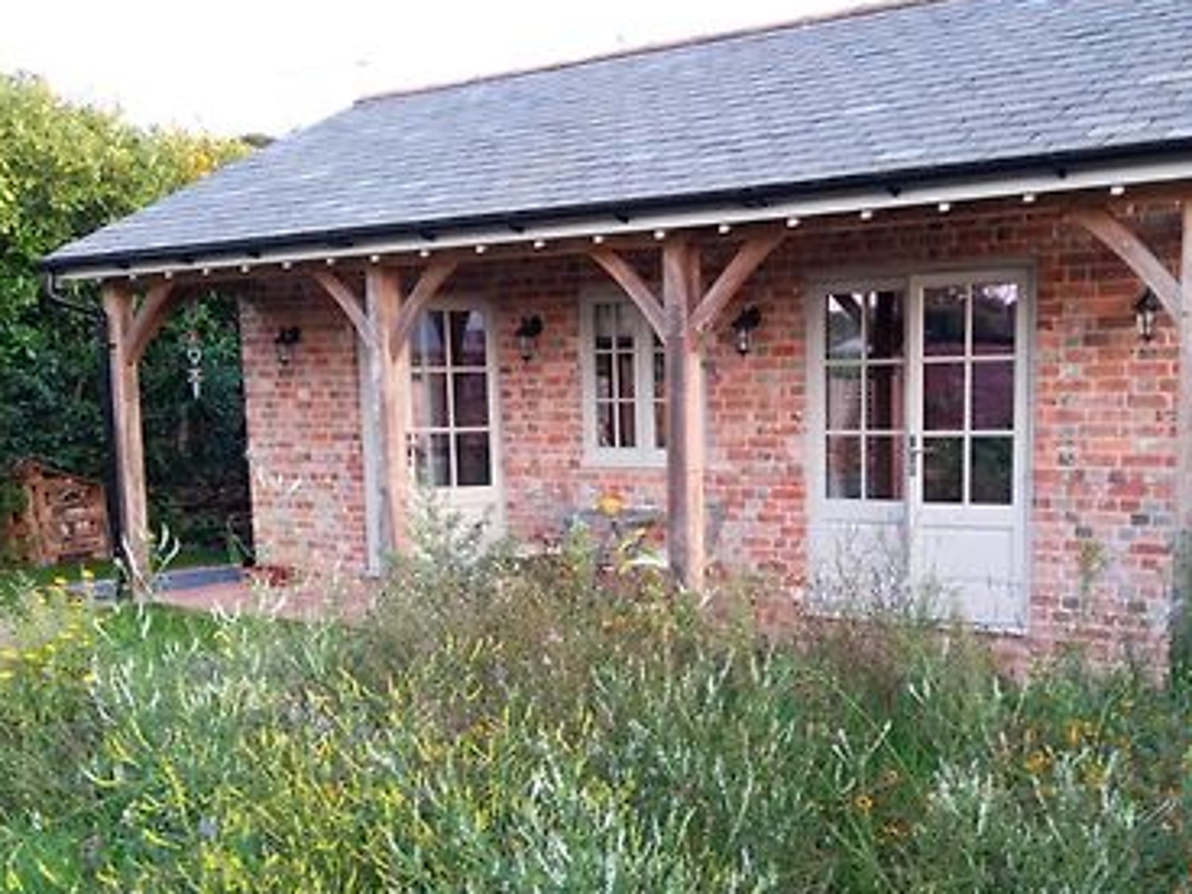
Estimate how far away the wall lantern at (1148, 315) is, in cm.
786.7
